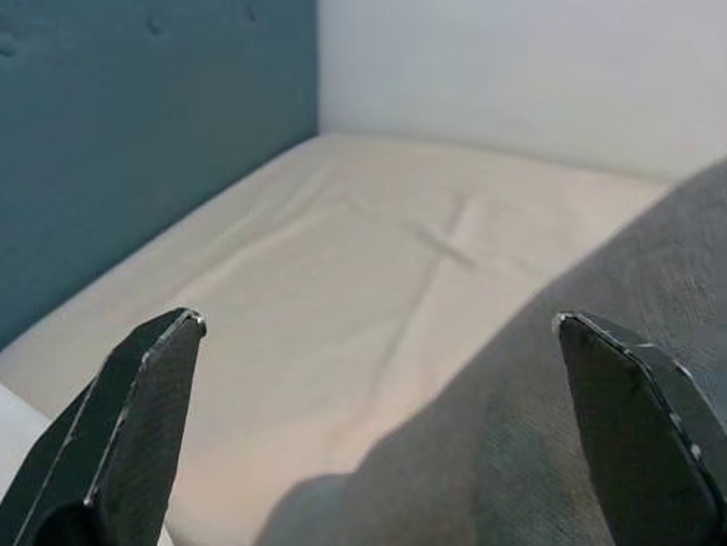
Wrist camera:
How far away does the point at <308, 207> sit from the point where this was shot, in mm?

about 868 mm

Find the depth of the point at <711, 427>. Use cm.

about 7.7 cm

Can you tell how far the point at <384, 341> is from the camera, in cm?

about 62.1 cm

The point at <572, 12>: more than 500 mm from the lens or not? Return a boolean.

true

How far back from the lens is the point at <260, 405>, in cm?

about 54.2 cm

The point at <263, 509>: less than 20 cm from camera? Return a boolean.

false

